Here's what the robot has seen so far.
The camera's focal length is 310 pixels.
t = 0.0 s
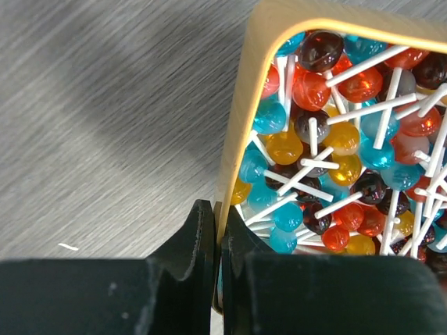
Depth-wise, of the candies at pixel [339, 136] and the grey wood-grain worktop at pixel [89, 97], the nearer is the candies.
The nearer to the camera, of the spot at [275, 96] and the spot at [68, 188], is the spot at [275, 96].
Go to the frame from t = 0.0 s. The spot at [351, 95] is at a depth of 119 mm.
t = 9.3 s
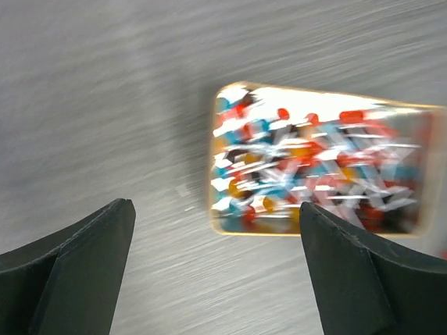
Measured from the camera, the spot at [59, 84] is 247 mm away.
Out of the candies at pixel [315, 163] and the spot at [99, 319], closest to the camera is the spot at [99, 319].
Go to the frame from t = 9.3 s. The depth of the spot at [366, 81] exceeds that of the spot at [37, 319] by 223 mm.
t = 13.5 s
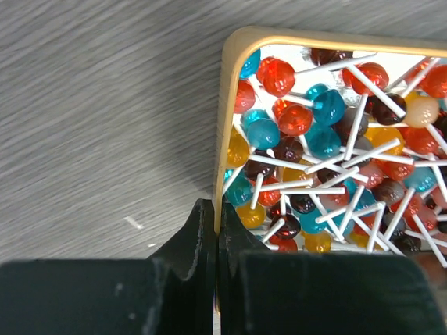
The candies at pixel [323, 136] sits 138 mm from the camera.
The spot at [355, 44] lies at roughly 101 mm from the camera.
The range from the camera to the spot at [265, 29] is 113 mm.
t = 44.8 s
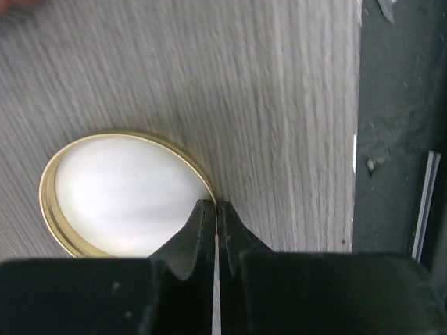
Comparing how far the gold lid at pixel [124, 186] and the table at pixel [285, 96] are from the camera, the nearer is the table.
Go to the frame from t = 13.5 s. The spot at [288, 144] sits 140 mm from the camera.
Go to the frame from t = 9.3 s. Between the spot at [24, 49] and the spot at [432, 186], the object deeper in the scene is the spot at [432, 186].
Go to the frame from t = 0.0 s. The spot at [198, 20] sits 152 mm from the camera.
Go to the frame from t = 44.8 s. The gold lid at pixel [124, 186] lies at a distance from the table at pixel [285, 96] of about 86 mm.
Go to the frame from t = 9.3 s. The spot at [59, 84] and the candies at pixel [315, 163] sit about 231 mm from each other.
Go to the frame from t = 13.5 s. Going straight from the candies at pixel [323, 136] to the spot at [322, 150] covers 7 mm.
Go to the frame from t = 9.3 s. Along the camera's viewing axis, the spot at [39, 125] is 248 mm out.
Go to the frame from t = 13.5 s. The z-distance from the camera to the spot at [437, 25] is 131 mm.
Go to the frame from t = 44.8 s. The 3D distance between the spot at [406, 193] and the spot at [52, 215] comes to 180 mm.
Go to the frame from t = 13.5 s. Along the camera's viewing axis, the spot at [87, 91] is 134 mm out.
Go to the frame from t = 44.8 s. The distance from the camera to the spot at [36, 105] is 131 mm.
